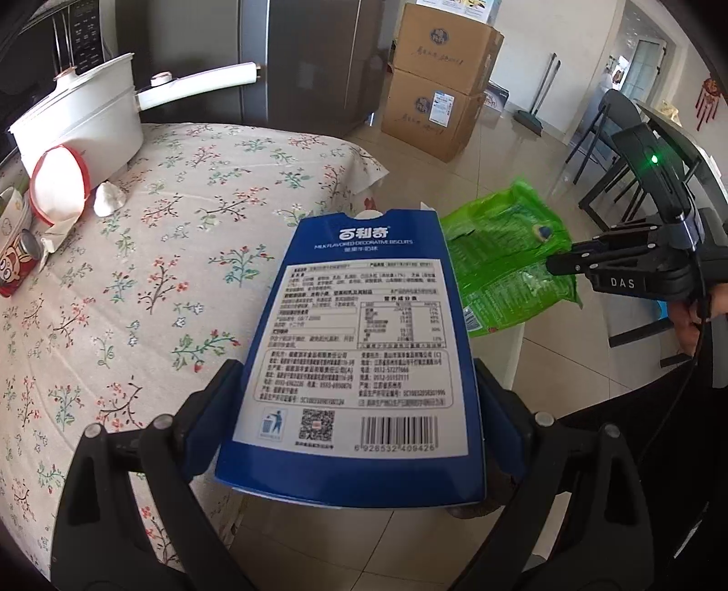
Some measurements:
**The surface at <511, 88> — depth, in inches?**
67.1

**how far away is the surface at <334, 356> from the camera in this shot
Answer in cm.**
10.2

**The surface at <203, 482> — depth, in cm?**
13.2

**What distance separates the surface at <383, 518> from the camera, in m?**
0.356

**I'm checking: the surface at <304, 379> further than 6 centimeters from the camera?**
yes

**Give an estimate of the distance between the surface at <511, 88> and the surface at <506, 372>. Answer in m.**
2.654

